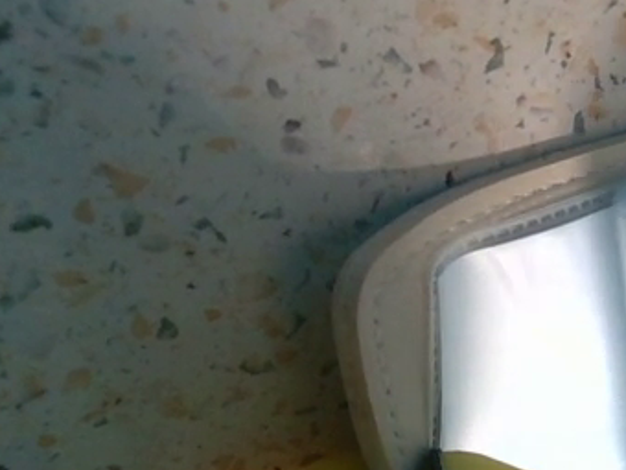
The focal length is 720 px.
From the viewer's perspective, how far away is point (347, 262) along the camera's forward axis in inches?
3.11

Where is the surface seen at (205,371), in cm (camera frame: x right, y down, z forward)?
(-1.1, 1.4, 7.8)

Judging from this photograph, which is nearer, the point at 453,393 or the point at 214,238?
the point at 214,238

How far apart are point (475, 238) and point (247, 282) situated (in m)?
0.03

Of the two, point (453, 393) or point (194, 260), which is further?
point (453, 393)

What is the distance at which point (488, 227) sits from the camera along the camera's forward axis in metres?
0.08

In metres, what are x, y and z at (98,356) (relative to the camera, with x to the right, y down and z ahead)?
(-0.020, 0.012, 0.072)

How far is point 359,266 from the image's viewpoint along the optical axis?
0.254ft

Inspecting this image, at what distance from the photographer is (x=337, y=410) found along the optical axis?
8.9 centimetres

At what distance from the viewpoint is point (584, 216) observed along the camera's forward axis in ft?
0.29

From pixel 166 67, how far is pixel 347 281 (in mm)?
29

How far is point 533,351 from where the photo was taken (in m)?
0.10

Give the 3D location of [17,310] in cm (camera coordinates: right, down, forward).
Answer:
(-2.6, 0.7, 6.7)

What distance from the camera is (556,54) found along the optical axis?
0.260 ft

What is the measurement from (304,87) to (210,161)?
0.037 feet

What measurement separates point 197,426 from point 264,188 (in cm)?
2.8

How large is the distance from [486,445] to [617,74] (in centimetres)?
5.3

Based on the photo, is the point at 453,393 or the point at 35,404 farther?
the point at 453,393

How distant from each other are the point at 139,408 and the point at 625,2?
0.232 feet

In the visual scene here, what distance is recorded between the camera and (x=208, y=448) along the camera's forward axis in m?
0.08

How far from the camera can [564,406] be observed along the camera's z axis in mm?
101
